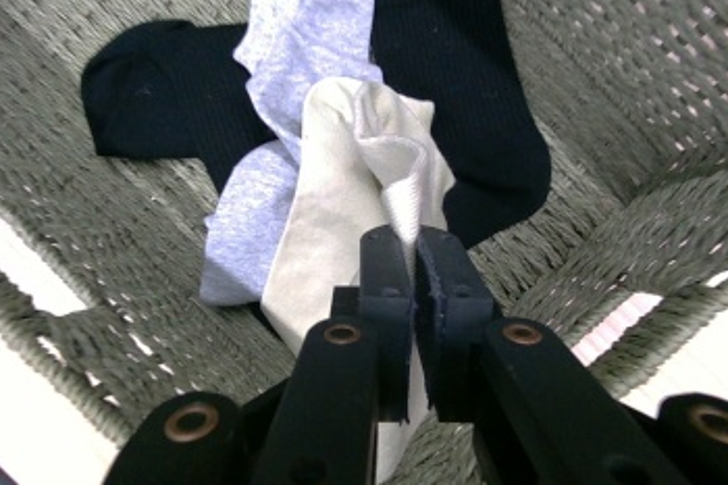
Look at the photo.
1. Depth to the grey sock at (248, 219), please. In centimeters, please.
Estimated at 22.3 cm.
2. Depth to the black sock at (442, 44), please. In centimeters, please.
Estimated at 24.0 cm.
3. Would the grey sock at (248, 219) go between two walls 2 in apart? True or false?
True
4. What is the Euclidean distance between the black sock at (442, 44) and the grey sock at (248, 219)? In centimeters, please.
Close to 13.7 cm.
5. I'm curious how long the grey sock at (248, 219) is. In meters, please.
close to 0.088 m
